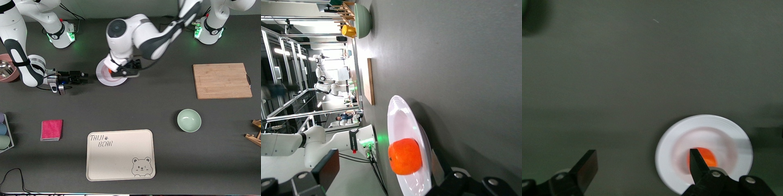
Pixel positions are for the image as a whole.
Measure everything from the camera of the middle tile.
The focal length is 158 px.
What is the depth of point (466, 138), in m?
0.177
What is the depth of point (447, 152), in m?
0.217
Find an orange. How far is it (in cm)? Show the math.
Position in the image: (404, 156)
Edge pixels: (402, 138), (408, 174)
Span in pixels = √((408 - 402)² + (174 - 138)²) = 36 px
Physical span ≈ 6.2 cm
Distance from the camera = focal length × physical span / span in pixels = 158 × 6.2 / 36 = 27.2 cm
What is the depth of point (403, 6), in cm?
30.1
